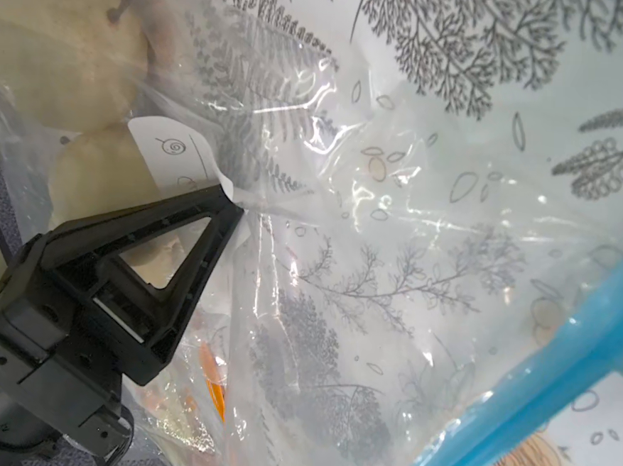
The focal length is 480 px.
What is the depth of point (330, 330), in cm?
20.4
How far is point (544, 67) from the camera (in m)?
0.097
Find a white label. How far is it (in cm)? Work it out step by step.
Position in the image: (175, 149)
Edges: (152, 176), (207, 144)
Apparent size = sqrt((207 - 152)^2 + (176 - 144)^2) = 64 px
True size: about 2.9 cm
Depth = focal length * true size / apparent size = 480 * 2.9 / 64 = 21.8 cm
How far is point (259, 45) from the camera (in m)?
0.173
